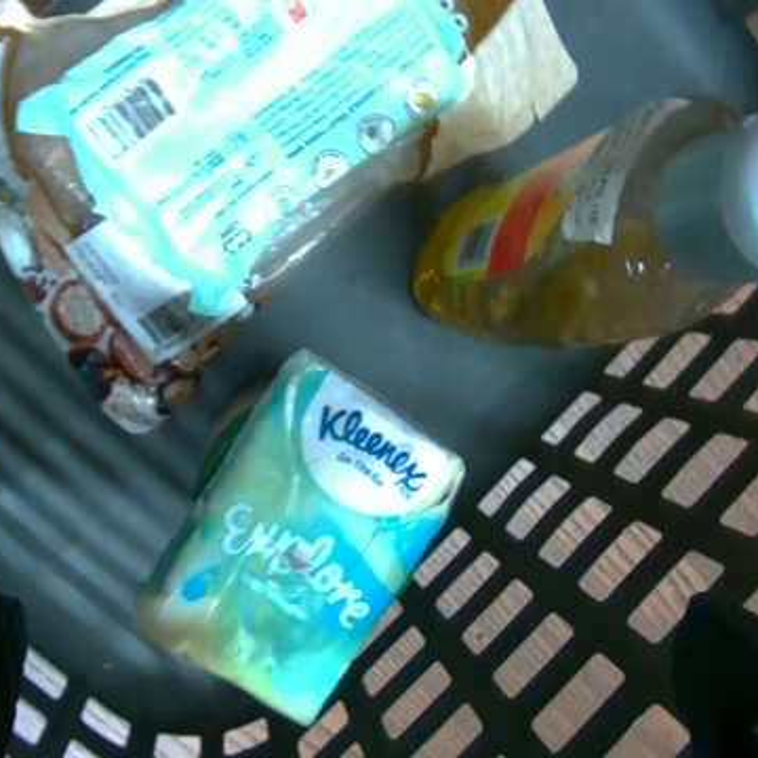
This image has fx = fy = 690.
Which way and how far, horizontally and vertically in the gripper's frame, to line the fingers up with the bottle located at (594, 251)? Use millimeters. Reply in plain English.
The sideways and vertical offset from the gripper's axis to the bottle located at (594, 251) is 56 mm right and 32 mm up.
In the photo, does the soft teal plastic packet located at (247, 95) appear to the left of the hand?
Yes
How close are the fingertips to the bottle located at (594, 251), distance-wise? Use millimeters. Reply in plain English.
The distance from the fingertips to the bottle located at (594, 251) is 98 mm.
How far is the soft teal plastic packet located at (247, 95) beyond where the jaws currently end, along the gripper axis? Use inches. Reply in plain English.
Ignoring sideways offset, the soft teal plastic packet located at (247, 95) is ahead of the fingertips along the tool axis by 5.8 in.
